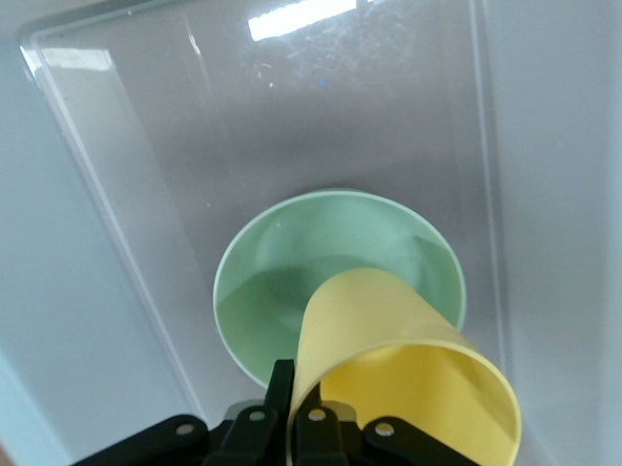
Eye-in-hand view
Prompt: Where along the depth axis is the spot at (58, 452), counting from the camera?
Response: 7.0 inches.

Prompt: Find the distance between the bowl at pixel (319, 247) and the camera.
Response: 8.9 inches.

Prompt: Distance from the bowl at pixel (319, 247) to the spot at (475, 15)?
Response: 5.4 inches.

